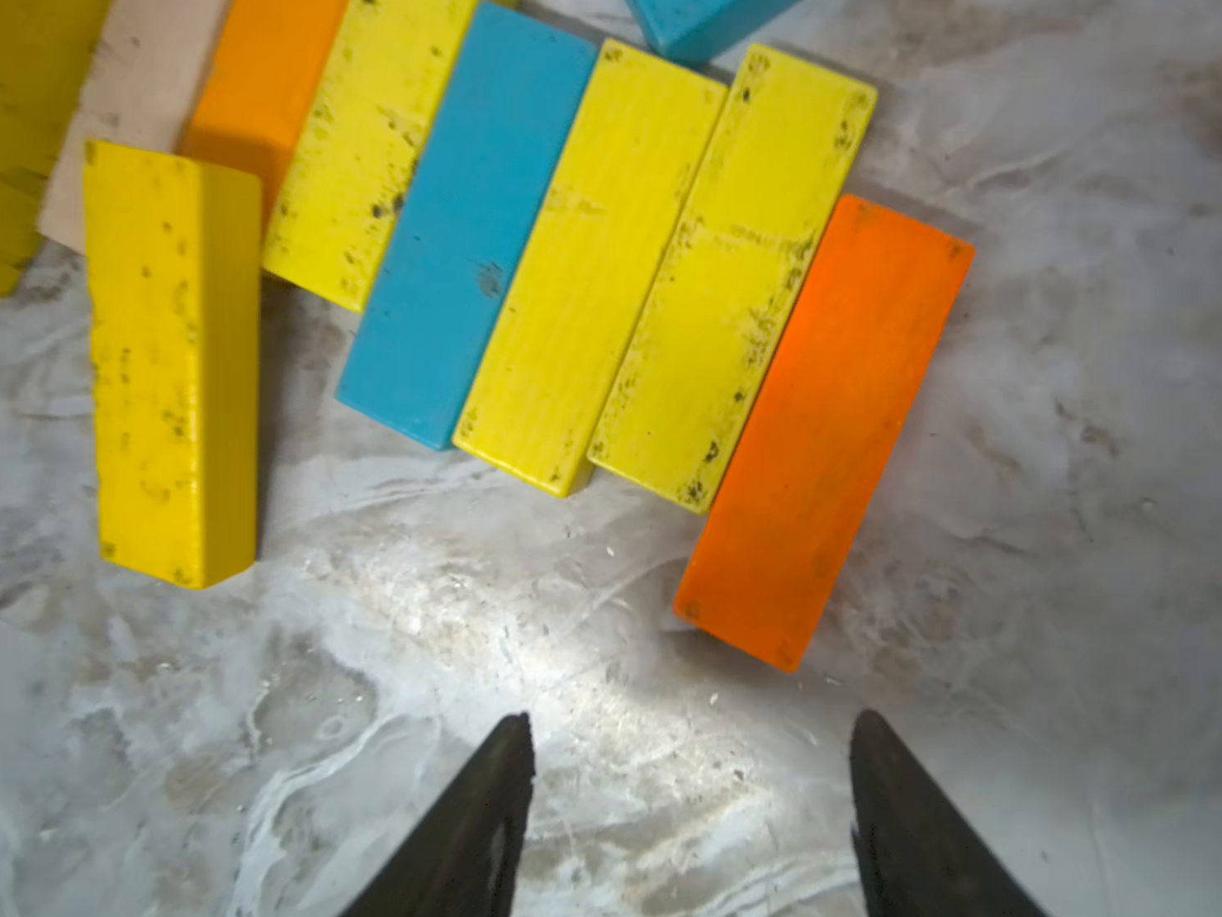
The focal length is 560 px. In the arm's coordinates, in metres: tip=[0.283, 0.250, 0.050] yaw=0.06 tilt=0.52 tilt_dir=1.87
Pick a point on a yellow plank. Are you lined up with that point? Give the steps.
Yellow plank: at (795, 121)
Going straight down, the gripper lands at: (717, 665)
Offset right in the image ≈ 0.018 m
Offset up in the image ≈ 0.112 m
Image right, in the arm's axes = (cos(yaw), sin(yaw)) = (cos(0.06), sin(0.06)) = (0.998, 0.060)
Image up, in the arm's axes = (-sin(yaw), cos(yaw)) = (-0.060, 0.998)
Move = offset right × image right + offset up × image up = 0.018 × (0.998, 0.060) + 0.112 × (-0.060, 0.998) = (0.011, 0.113) m
Goal = tip + move = (0.283, 0.250) + (0.011, 0.113) = (0.294, 0.363) m
Distance to move = √(0.011² + 0.113²) = 0.114 m
Lined up (within 0.02 m)? 0.114 ≥ 0.02, so no
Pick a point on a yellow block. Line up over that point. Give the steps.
Yellow block: at (651, 107)
Going straight down, the gripper lands at: (717, 665)
Offset right in the image ≈ -0.013 m
Offset up in the image ≈ 0.116 m
Image right, in the arm's axes = (cos(yaw), sin(yaw)) = (cos(0.06), sin(0.06)) = (0.998, 0.060)
Image up, in the arm's axes = (-sin(yaw), cos(yaw)) = (-0.060, 0.998)
Move = offset right × image right + offset up × image up = -0.013 × (0.998, 0.060) + 0.116 × (-0.060, 0.998) = (-0.020, 0.115) m
Goal = tip + move = (0.283, 0.250) + (-0.020, 0.115) = (0.263, 0.365) m
Distance to move = √((-0.020)² + 0.115²) = 0.117 m
Lined up to begin with (within 0.02 m)? 0.117 ≥ 0.02, so no
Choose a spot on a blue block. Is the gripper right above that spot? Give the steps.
Blue block: at (525, 66)
Going straight down, the gripper lands at: (717, 665)
Offset right in the image ≈ -0.041 m
Offset up in the image ≈ 0.126 m
Image right, in the arm's axes = (cos(yaw), sin(yaw)) = (cos(0.06), sin(0.06)) = (0.998, 0.060)
Image up, in the arm's axes = (-sin(yaw), cos(yaw)) = (-0.060, 0.998)
Move = offset right × image right + offset up × image up = -0.041 × (0.998, 0.060) + 0.126 × (-0.060, 0.998) = (-0.048, 0.123) m
Goal = tip + move = (0.283, 0.250) + (-0.048, 0.123) = (0.235, 0.373) m
Distance to move = √((-0.048)² + 0.123²) = 0.132 m
Lined up (within 0.02 m)? 0.132 ≥ 0.02, so no
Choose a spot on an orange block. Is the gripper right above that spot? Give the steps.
Orange block: at (888, 273)
Going straight down, the gripper lands at: (717, 665)
Offset right in the image ≈ 0.036 m
Offset up in the image ≈ 0.082 m
Image right, in the arm's axes = (cos(yaw), sin(yaw)) = (cos(0.06), sin(0.06)) = (0.998, 0.060)
Image up, in the arm's axes = (-sin(yaw), cos(yaw)) = (-0.060, 0.998)
Move = offset right × image right + offset up × image up = 0.036 × (0.998, 0.060) + 0.082 × (-0.060, 0.998) = (0.031, 0.084) m
Goal = tip + move = (0.283, 0.250) + (0.031, 0.084) = (0.314, 0.334) m
Distance to move = √(0.031² + 0.084²) = 0.090 m
Lined up (within 0.02 m)? 0.090 ≥ 0.02, so no
